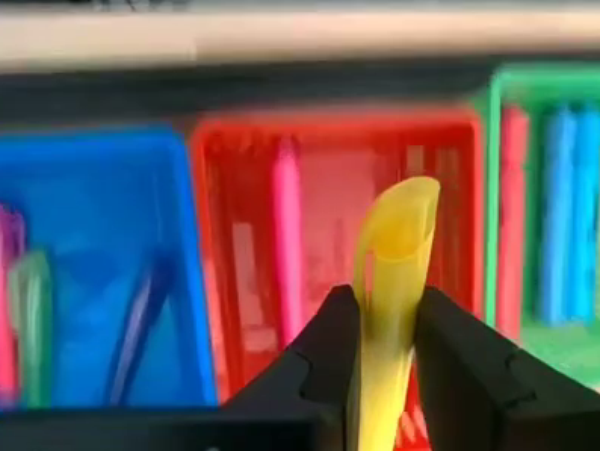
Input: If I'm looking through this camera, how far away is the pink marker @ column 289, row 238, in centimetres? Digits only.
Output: 20.3
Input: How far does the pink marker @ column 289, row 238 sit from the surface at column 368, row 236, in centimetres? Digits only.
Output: 10.4
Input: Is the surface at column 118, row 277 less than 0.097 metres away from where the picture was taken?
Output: nope
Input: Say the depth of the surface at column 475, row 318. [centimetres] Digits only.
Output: 8.5
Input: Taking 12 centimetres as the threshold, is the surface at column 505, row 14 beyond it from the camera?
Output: yep
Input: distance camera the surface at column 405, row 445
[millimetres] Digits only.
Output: 219
